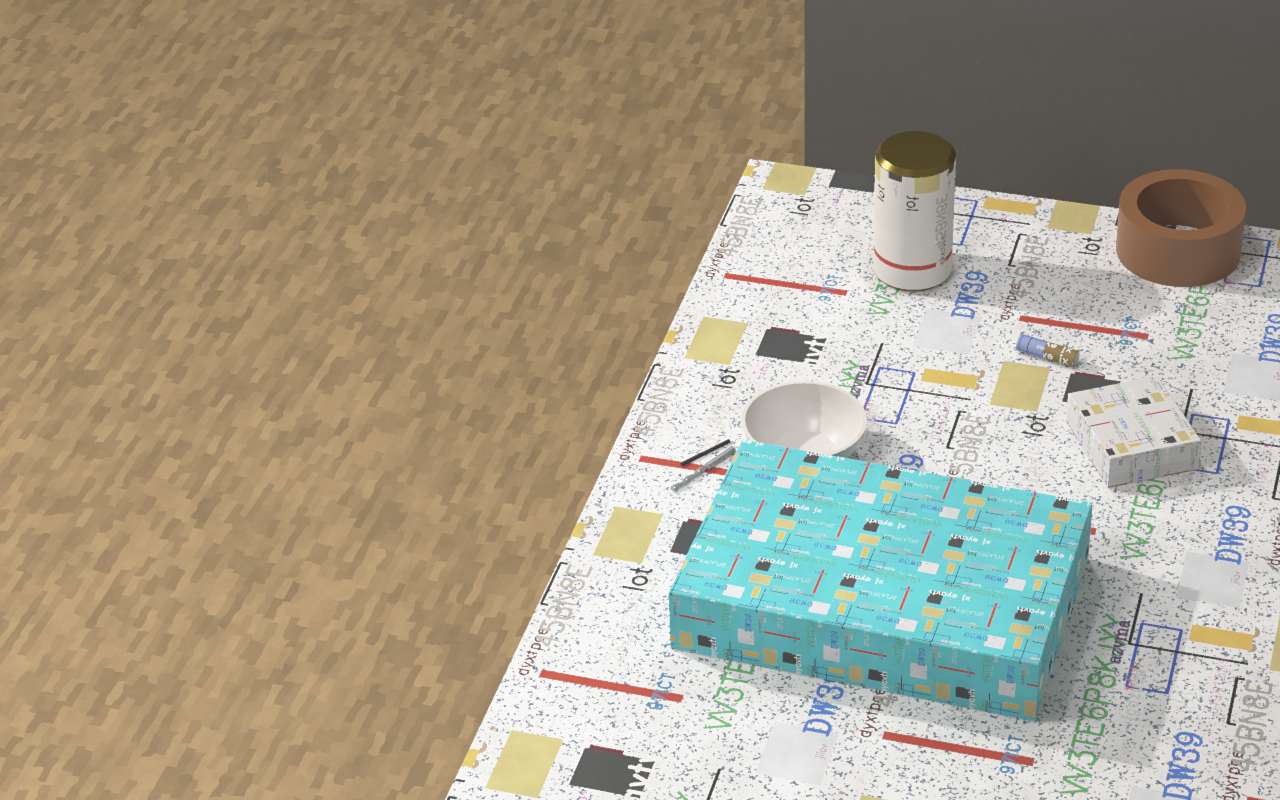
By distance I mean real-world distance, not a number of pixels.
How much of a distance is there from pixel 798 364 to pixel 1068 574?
377 millimetres

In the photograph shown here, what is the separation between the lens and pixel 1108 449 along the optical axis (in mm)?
2303

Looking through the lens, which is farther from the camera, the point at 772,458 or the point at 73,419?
the point at 73,419

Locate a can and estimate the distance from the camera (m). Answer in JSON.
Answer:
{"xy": [914, 210], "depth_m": 2.466}

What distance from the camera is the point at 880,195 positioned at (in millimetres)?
2478

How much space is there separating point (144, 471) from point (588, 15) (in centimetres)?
122.6

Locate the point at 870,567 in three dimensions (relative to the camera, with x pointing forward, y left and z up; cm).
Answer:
(216.5, -16.6, -12.0)

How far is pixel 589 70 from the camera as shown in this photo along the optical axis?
456.3 cm

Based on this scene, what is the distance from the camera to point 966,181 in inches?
115.38

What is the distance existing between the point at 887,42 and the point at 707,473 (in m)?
0.678

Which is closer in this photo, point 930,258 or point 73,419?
point 930,258

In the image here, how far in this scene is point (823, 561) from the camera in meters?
2.172

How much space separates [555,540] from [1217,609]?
159.6 cm

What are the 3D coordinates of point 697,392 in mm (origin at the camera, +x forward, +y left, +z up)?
(2423, -46, 6)

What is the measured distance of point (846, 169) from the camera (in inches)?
116.64

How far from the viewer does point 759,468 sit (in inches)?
88.87

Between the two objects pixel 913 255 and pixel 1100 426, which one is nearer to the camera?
pixel 1100 426

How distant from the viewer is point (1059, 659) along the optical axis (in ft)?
7.097
